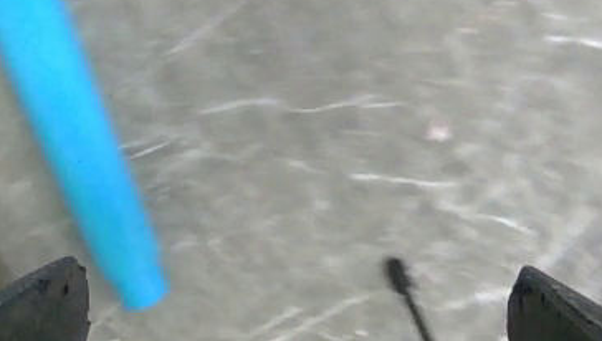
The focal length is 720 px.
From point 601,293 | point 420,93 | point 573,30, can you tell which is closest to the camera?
point 420,93

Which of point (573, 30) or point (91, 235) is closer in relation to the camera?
point (91, 235)

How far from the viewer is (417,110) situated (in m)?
0.444

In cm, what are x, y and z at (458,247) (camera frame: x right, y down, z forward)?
(10.8, 5.2, 48.0)

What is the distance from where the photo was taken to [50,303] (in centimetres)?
12.8

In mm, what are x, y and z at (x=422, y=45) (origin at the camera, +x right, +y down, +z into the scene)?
(75, -76, 438)

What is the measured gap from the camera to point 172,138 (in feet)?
1.214

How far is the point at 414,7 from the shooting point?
43.0cm

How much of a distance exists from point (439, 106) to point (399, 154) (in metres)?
0.042

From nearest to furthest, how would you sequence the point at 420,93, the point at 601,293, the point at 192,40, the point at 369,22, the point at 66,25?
the point at 66,25 < the point at 192,40 < the point at 369,22 < the point at 420,93 < the point at 601,293

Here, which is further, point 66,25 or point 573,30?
point 573,30

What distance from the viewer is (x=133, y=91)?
1.169 feet

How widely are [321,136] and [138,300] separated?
139 mm

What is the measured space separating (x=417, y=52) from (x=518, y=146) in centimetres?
11.2

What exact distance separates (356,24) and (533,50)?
146 mm

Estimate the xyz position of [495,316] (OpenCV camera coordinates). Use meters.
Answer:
(0.141, 0.106, 0.510)

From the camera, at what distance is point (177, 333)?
389 millimetres

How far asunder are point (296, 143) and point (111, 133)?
0.113 metres

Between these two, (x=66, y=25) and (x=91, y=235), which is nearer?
(x=66, y=25)

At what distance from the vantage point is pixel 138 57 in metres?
0.355

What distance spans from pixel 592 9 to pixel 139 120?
1.107 ft

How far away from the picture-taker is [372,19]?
418 mm

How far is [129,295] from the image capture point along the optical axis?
0.347m
